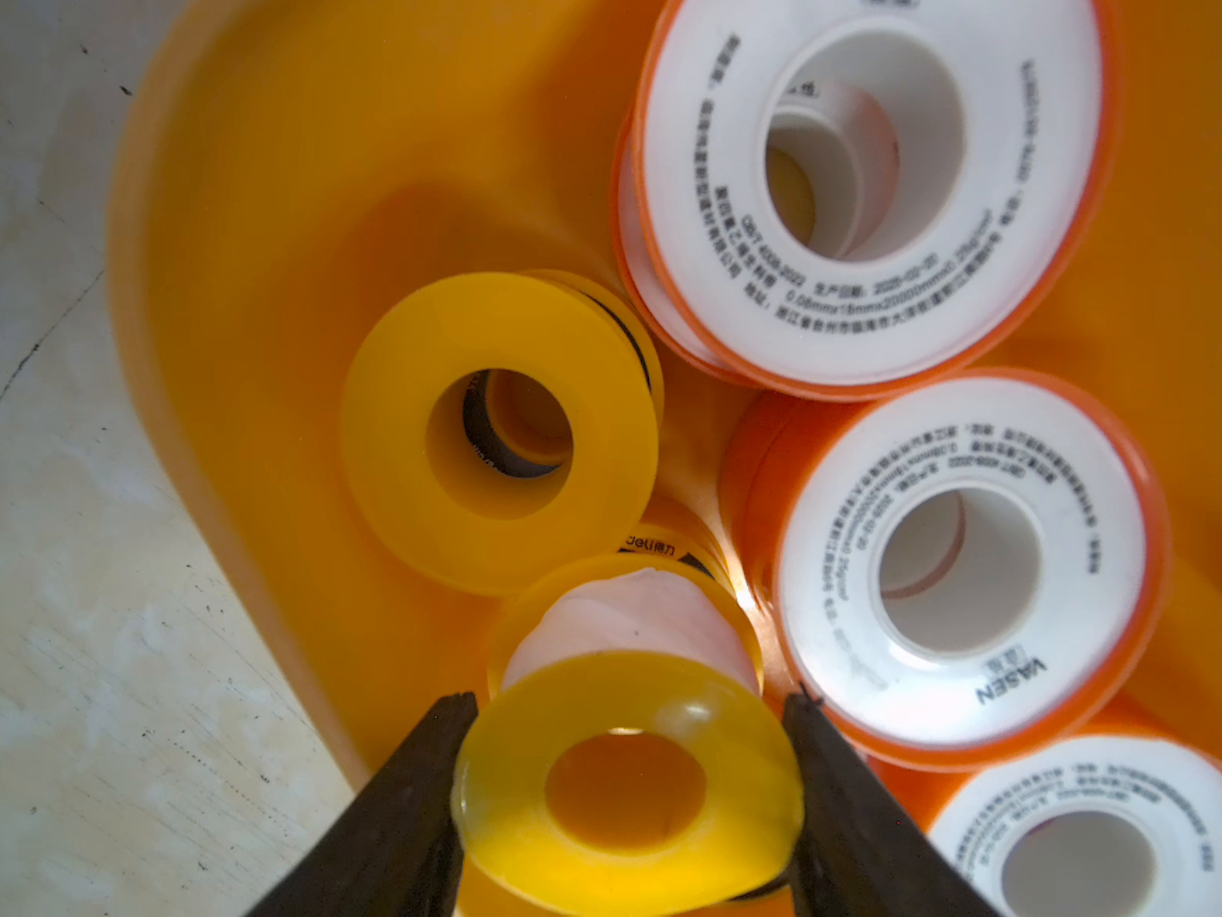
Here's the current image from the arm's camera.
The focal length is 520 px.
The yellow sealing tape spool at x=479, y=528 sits 9.6cm from the camera.
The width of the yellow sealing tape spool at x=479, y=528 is 5.6cm.
